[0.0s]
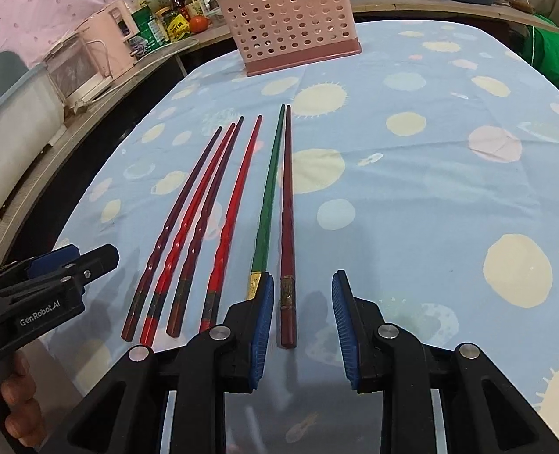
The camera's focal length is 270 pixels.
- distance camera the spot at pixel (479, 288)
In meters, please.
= 0.111
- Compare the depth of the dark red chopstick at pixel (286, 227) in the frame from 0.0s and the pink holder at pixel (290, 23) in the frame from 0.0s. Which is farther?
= pink holder
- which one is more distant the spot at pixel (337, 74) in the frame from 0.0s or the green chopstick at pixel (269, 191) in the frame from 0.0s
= spot at pixel (337, 74) in the frame from 0.0s
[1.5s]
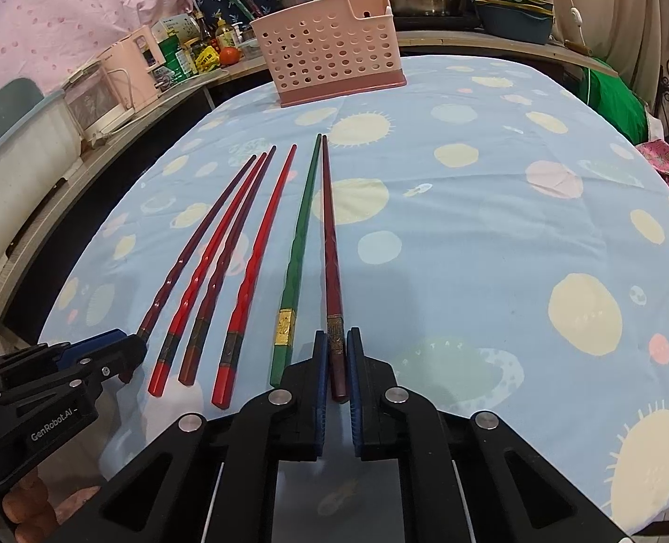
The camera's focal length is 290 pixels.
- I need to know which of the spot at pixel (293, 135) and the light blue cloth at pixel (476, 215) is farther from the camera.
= spot at pixel (293, 135)
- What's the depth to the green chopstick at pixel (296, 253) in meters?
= 0.171
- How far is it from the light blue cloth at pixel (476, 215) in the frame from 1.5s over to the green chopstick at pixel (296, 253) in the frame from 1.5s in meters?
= 0.110
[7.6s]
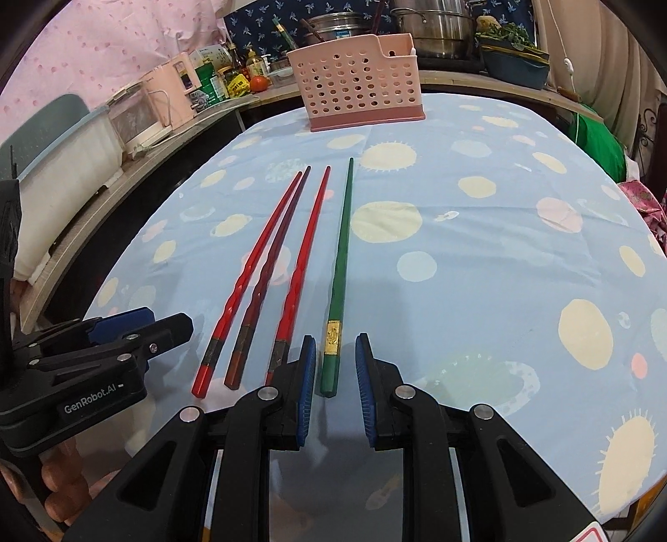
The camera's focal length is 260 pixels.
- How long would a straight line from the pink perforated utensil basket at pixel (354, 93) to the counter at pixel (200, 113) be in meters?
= 0.613
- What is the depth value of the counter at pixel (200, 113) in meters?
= 0.616
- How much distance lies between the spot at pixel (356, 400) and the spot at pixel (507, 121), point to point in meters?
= 0.454
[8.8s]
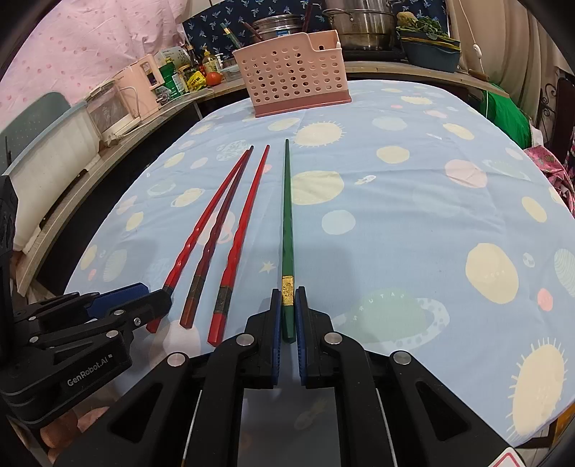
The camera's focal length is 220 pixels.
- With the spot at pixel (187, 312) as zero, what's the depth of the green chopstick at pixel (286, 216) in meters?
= 0.036
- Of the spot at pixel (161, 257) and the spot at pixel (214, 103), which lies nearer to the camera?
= spot at pixel (161, 257)
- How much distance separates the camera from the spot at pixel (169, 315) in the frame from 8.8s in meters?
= 0.141
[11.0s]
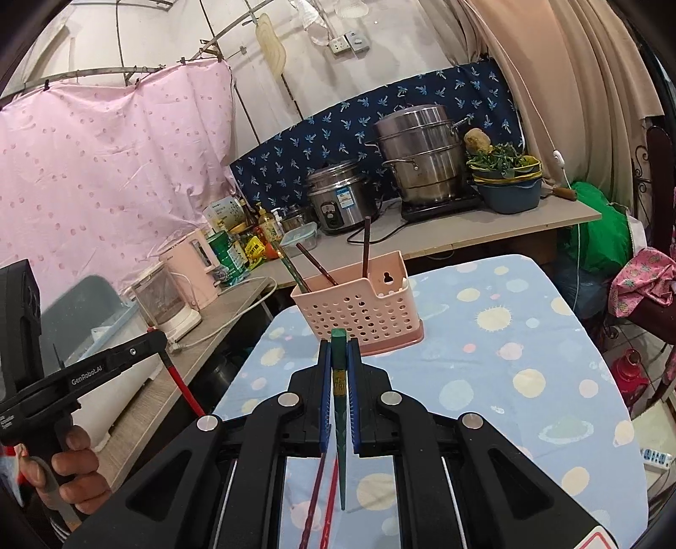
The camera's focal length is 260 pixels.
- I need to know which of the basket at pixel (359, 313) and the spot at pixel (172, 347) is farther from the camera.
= spot at pixel (172, 347)
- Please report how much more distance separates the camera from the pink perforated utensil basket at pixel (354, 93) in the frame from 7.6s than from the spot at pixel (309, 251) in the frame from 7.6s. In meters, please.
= 0.125
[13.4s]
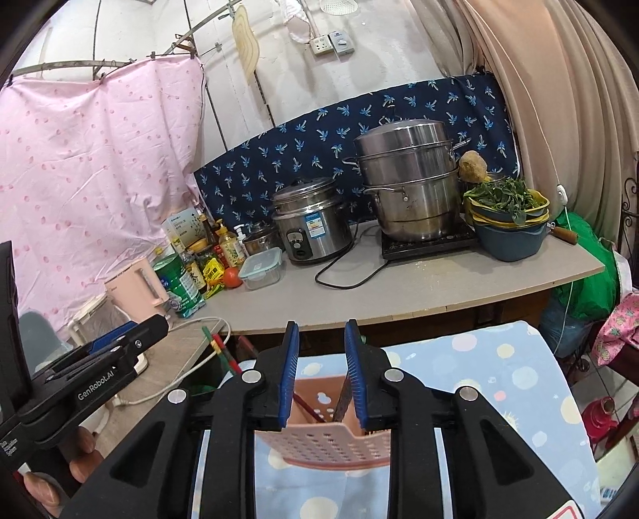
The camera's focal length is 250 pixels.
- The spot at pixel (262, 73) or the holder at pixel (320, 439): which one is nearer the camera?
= holder at pixel (320, 439)
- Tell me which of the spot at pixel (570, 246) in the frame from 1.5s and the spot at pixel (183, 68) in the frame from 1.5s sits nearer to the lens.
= spot at pixel (570, 246) in the frame from 1.5s
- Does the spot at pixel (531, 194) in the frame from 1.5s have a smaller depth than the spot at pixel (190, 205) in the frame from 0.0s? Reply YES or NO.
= YES
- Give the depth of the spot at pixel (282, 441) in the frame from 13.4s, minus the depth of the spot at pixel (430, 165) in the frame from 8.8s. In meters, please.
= 0.070
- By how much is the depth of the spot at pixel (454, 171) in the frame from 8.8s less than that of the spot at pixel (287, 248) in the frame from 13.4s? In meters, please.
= 0.673
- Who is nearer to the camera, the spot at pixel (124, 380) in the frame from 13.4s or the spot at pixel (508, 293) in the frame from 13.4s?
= spot at pixel (124, 380) in the frame from 13.4s
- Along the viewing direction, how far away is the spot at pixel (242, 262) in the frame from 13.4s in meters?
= 1.021
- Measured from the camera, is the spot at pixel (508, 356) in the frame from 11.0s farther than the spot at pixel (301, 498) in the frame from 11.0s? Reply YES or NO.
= YES
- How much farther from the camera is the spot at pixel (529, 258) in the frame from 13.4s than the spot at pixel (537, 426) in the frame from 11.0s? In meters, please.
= 0.268
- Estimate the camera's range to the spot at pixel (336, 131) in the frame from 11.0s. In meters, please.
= 1.052
